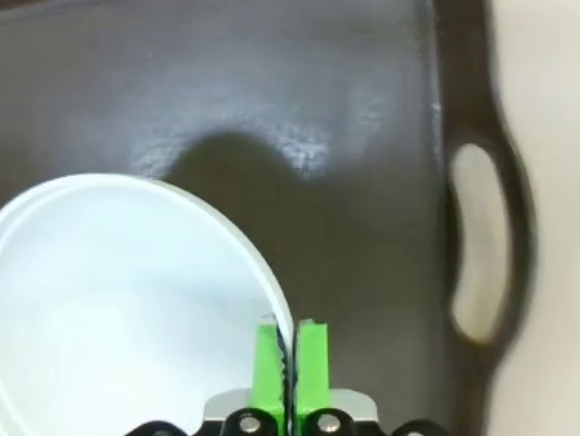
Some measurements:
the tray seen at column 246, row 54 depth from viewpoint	239 millimeters.
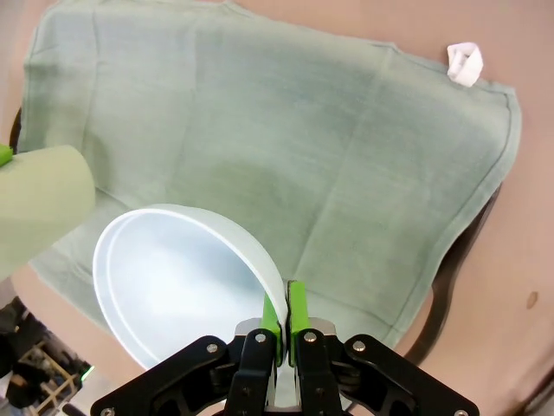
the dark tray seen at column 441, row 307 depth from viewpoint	185 millimeters.
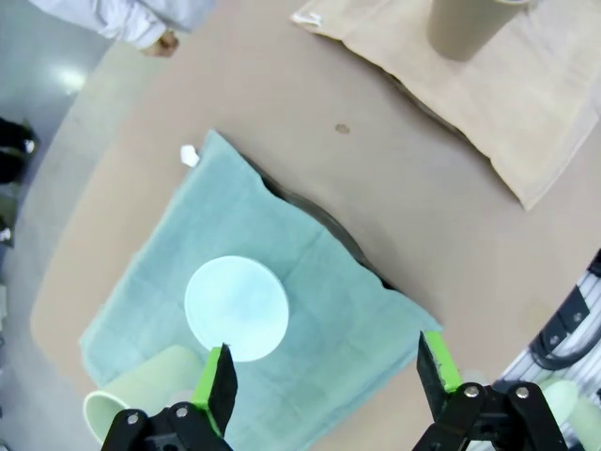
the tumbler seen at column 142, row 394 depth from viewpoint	284 millimeters.
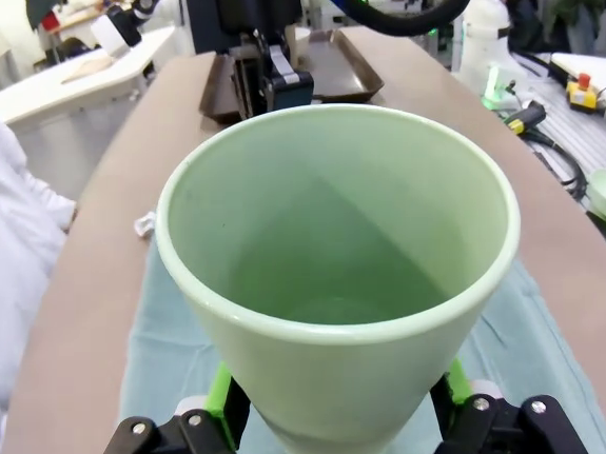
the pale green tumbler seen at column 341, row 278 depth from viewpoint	152 millimeters.
